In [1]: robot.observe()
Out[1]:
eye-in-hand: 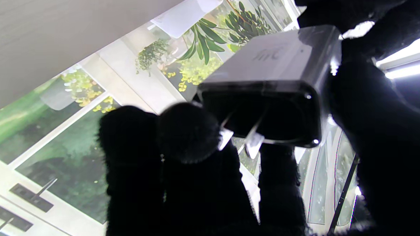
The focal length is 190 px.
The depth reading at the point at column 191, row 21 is 59 cm.
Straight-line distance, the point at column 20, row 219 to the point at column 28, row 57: 30 cm.
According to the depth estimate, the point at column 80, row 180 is 42 cm from the camera.
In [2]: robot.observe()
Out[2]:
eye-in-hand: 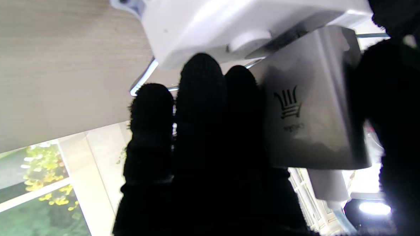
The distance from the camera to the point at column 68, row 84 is 14 cm.
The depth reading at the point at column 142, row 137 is 9 cm.
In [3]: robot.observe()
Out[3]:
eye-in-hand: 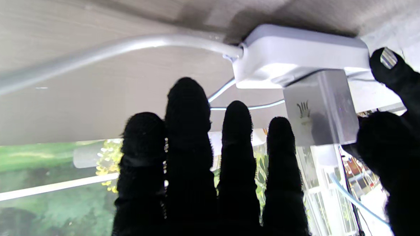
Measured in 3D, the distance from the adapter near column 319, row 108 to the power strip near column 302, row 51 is 4 cm.
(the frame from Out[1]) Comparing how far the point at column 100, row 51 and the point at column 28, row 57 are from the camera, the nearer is the point at column 28, row 57.
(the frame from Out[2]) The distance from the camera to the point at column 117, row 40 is 10 cm.
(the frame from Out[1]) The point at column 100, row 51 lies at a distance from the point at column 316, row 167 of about 131 cm.
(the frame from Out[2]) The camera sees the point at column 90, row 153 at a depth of 40 cm.
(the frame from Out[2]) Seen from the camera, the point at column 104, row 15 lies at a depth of 8 cm.
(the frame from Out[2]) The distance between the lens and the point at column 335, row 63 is 6 cm.
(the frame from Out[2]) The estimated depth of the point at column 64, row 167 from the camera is 37 cm.
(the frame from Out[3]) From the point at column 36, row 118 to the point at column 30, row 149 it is 19 cm.
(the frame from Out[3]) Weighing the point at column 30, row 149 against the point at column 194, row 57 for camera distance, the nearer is the point at column 194, row 57.
